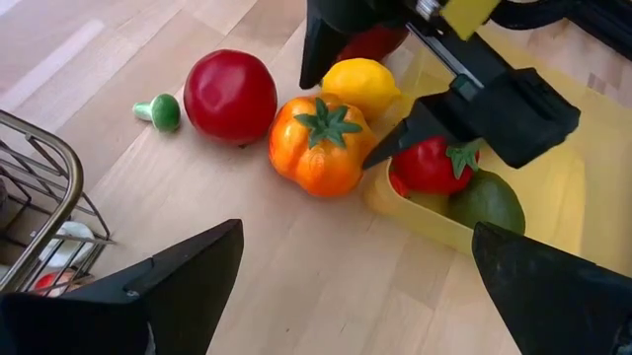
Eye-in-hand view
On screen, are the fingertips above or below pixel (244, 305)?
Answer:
Above
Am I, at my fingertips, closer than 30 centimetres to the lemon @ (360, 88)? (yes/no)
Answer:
Yes
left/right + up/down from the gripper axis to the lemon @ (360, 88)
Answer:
2.4 centimetres to the right, then 3.7 centimetres up
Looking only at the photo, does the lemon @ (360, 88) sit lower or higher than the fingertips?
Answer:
Higher
